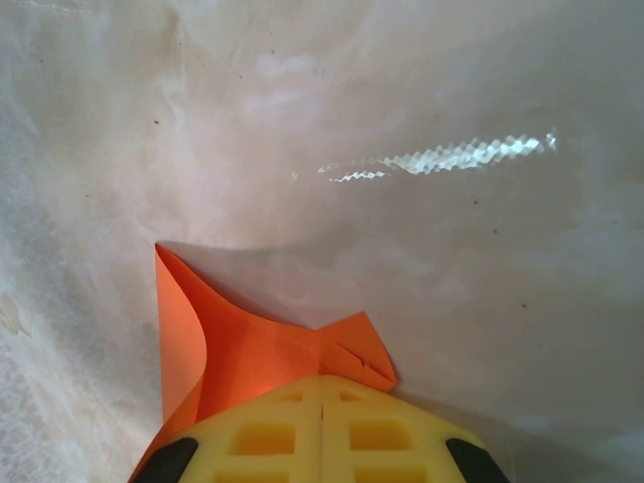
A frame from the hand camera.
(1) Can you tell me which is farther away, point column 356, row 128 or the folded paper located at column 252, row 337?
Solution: The folded paper located at column 252, row 337, by depth.
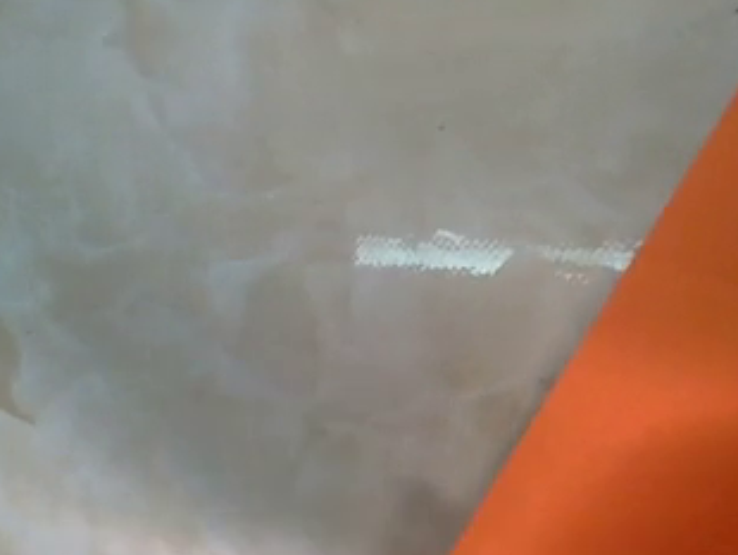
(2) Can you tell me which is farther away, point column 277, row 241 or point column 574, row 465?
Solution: Point column 277, row 241, by depth.
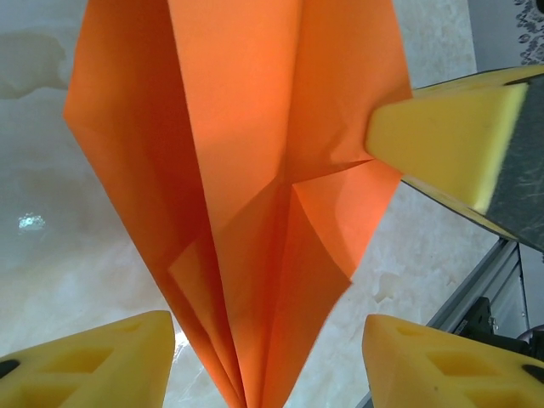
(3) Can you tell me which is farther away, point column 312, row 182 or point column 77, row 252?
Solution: Point column 77, row 252, by depth.
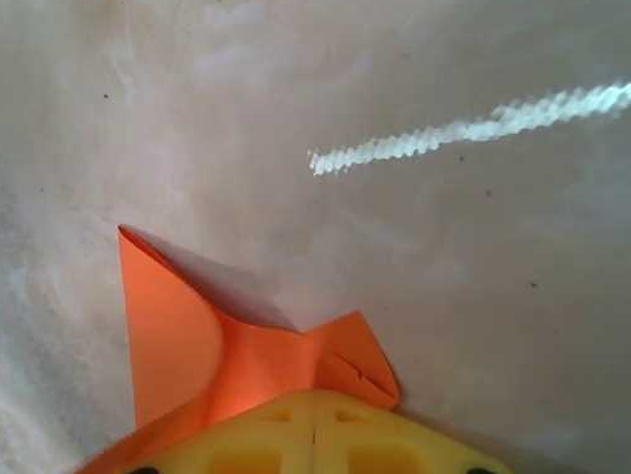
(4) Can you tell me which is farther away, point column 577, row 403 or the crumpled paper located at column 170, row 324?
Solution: The crumpled paper located at column 170, row 324, by depth.
